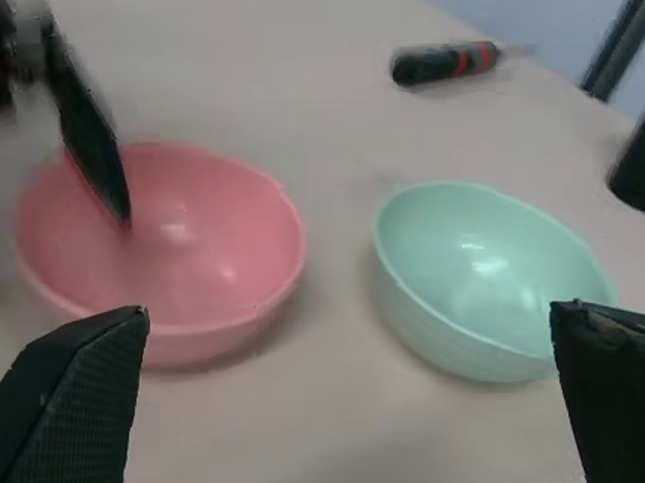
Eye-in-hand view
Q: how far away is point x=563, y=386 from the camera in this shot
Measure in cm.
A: 9.9
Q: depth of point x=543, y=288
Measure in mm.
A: 342
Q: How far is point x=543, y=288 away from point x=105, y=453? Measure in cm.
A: 30.6
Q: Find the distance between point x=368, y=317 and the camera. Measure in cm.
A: 32.5
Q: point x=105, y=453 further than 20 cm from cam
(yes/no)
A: No.
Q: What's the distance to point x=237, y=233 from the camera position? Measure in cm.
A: 32.1
